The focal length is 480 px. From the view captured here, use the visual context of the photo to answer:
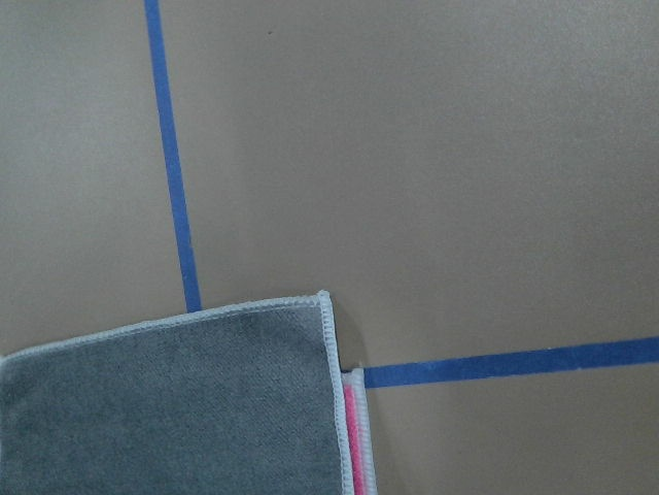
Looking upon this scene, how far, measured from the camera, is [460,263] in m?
0.220

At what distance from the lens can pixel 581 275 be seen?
0.662 feet

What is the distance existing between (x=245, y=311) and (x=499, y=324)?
126 millimetres

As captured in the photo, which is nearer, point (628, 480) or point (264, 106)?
point (628, 480)

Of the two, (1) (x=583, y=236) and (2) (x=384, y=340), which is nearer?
(1) (x=583, y=236)

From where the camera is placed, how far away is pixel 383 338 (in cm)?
23.0

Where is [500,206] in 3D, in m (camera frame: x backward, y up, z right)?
(-0.214, 0.018, 0.077)

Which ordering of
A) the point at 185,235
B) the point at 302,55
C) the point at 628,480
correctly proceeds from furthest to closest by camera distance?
the point at 185,235, the point at 302,55, the point at 628,480

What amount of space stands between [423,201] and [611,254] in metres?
0.082

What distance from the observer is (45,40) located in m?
0.321

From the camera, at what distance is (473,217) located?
219mm

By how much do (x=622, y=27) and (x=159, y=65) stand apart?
24.3 centimetres

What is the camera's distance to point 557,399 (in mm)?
203

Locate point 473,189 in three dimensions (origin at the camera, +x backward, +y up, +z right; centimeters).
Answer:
(-21.9, 2.6, 6.6)

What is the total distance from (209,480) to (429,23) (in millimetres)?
259

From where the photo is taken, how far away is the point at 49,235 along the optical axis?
0.312 metres

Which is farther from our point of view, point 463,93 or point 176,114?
point 176,114

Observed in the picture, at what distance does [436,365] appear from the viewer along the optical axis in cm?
22.1

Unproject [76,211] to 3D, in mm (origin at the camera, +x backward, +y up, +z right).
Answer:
(-304, 22, -162)

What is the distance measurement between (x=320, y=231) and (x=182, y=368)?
0.108m

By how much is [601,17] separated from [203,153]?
0.206m

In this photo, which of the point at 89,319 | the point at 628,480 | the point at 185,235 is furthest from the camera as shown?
the point at 89,319

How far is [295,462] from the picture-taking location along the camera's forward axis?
9.29 inches
